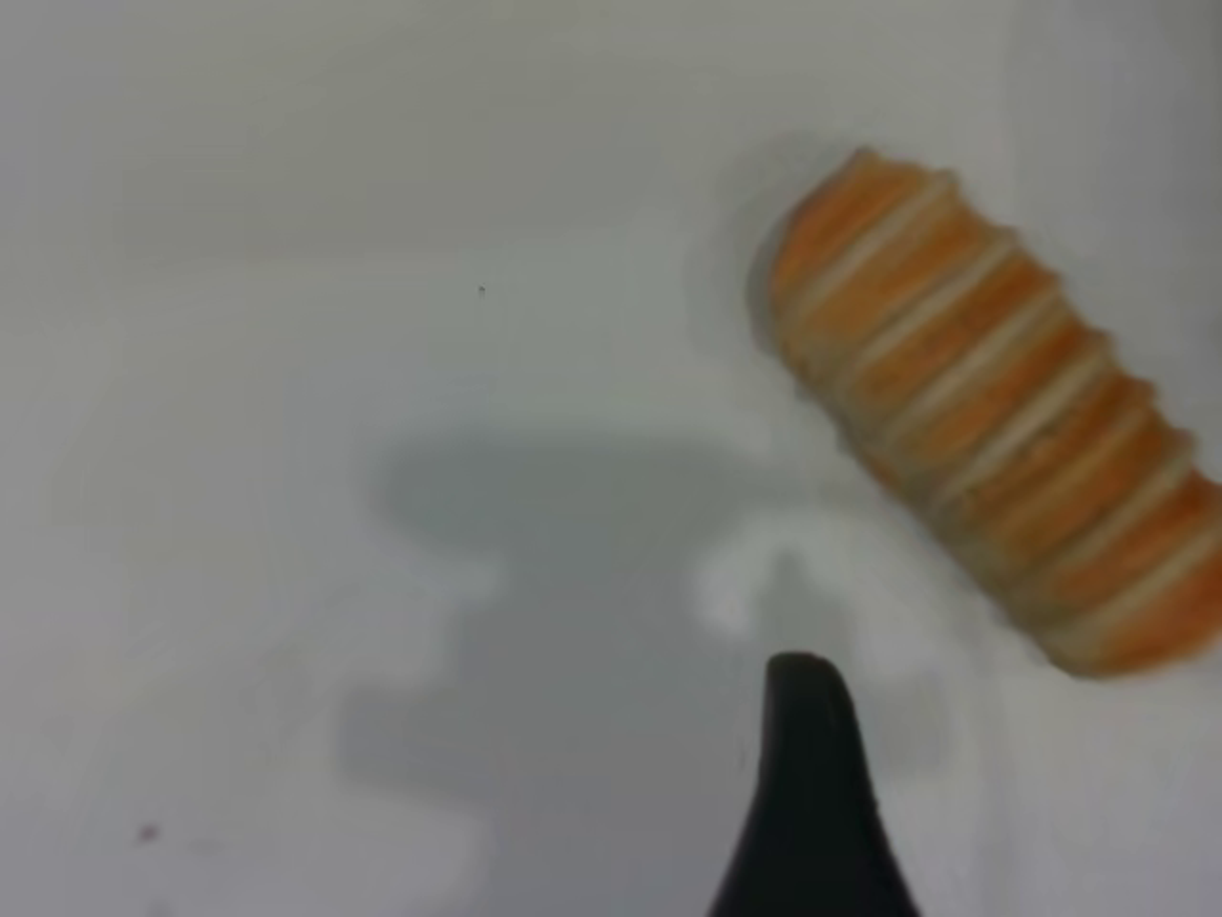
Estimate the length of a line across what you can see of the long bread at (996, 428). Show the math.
Actual size ≈ 6.5 cm
Endpoints: (908, 507), (1102, 335)
Size in the image = sqrt((1102 - 908)^2 + (507 - 335)^2) = 259 px
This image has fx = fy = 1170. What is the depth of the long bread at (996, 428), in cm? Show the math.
Depth = focal length * actual size / size in the image = 1170 * 6.5 / 259 = 29.4 cm
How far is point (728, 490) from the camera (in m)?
0.323
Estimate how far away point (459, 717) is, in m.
0.311
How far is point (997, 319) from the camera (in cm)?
29.0
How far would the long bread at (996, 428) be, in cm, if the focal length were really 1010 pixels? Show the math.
Depth = focal length * actual size / size in the image = 1010 * 6.5 / 259 = 25.3 cm
